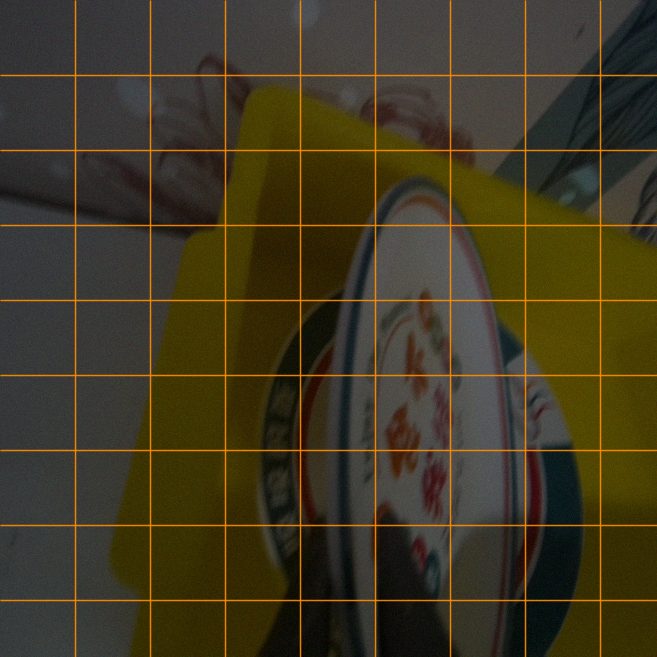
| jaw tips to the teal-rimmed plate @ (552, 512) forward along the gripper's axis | 3.3 inches |
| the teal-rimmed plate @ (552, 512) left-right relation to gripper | right |
